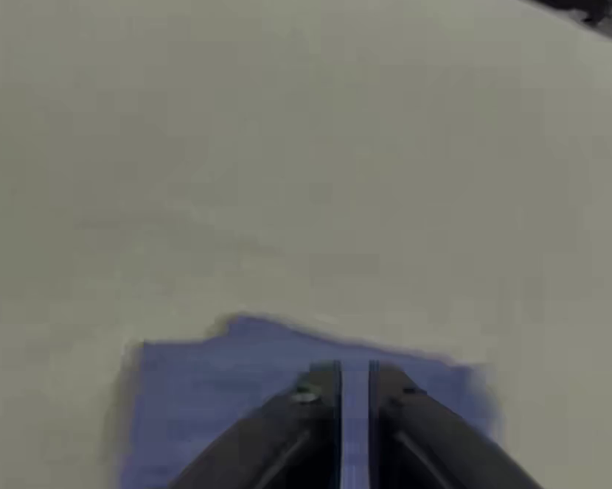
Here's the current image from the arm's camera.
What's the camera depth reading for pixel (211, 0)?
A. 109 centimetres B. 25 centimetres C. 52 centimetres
C
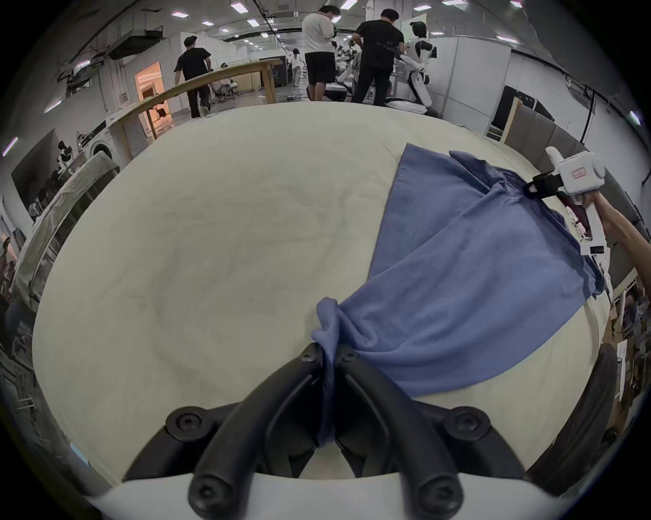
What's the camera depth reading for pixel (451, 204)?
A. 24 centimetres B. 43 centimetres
A
